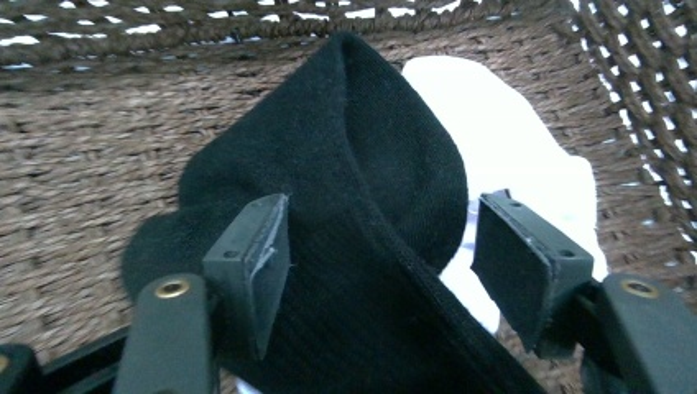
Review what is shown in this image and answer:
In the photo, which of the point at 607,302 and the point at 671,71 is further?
the point at 671,71

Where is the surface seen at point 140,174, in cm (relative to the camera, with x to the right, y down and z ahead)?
(-9.0, -0.9, 15.3)

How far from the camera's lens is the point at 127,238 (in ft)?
0.480

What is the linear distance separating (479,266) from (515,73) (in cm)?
14.4

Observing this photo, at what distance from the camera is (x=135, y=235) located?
0.479 ft

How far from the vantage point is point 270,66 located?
0.577 ft

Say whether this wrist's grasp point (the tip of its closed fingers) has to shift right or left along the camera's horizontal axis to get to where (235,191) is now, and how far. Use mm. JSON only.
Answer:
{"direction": "left", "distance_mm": 52}

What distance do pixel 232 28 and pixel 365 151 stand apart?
3.83 inches

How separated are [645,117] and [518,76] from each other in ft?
0.218

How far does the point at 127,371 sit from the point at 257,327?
0.026 metres

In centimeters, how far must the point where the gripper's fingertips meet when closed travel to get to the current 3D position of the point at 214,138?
9.1

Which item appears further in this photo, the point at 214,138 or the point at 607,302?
the point at 214,138

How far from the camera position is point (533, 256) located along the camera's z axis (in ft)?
0.243

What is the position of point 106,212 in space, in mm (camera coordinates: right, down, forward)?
(-101, 7, 147)

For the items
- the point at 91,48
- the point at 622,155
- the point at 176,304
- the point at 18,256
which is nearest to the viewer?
the point at 176,304

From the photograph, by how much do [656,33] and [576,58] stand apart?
0.131 ft

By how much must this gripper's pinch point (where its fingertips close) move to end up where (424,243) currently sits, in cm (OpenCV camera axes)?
(1.5, 0.9, 0.4)

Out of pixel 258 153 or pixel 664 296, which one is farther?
pixel 258 153

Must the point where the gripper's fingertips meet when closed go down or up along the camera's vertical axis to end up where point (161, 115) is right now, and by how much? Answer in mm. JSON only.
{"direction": "up", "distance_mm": 43}

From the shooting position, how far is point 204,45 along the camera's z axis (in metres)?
0.173

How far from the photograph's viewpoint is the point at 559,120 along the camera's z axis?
0.193 metres

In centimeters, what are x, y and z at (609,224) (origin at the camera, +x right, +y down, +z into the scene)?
(13.4, 1.4, 18.1)

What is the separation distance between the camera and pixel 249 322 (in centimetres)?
7.0

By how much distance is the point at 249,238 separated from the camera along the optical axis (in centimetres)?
7.7

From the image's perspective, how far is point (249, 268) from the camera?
7.0cm

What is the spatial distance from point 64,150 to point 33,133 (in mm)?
14

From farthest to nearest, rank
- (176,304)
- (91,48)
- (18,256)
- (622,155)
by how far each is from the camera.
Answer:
(622,155) → (91,48) → (18,256) → (176,304)
